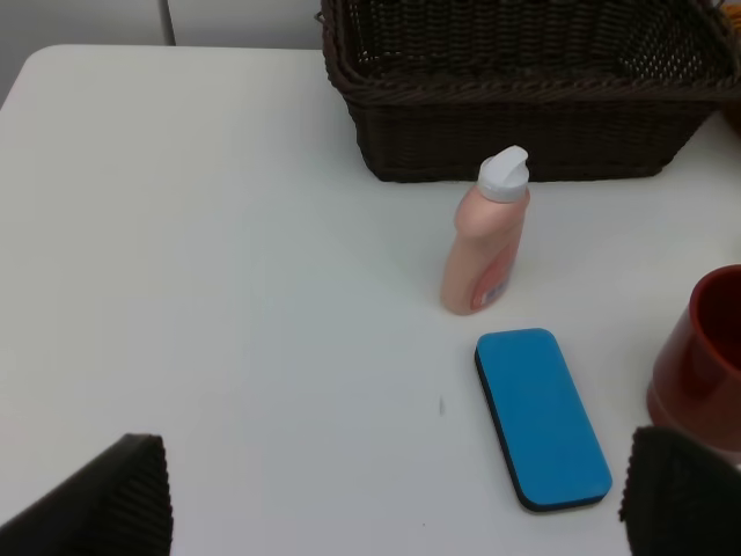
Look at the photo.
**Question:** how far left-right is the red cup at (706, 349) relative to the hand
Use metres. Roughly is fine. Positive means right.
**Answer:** 0.17

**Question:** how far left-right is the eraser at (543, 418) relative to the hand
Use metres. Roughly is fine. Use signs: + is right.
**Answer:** 0.10

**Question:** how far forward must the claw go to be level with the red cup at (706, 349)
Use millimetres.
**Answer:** 217

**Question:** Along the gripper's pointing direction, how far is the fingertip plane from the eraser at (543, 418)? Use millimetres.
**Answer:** 248

